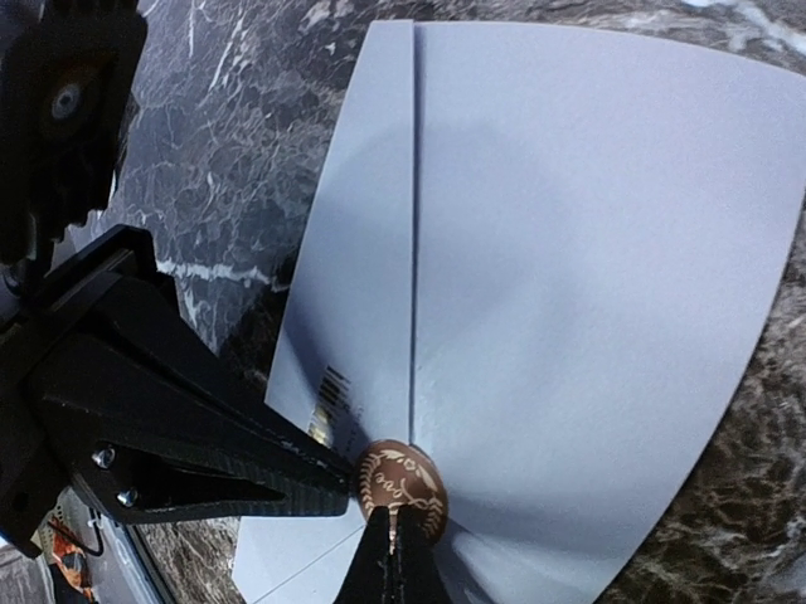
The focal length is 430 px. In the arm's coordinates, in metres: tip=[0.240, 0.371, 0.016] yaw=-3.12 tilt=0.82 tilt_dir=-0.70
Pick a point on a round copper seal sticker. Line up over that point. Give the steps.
Round copper seal sticker: at (396, 477)
Where the gripper would land: (407, 513)
Gap right in the image ≈ -0.002 m
Gap up in the image ≈ 0.010 m
Image right, in the arm's axes = (cos(yaw), sin(yaw)) = (cos(-3.12), sin(-3.12)) = (-1.000, -0.022)
Image up, in the arm's axes = (-sin(yaw), cos(yaw)) = (0.022, -1.000)
Move = gap right × image right + gap up × image up = -0.002 × (-1.000, -0.022) + 0.010 × (0.022, -1.000) = (0.002, -0.010) m
Target = tip + move = (0.240, 0.371) + (0.002, -0.010) = (0.242, 0.361) m
Length of the move = √(0.002² + (-0.010)²) = 0.010 m
Lined up before moving (within 0.02 m)? 0.010 < 0.02, so yes
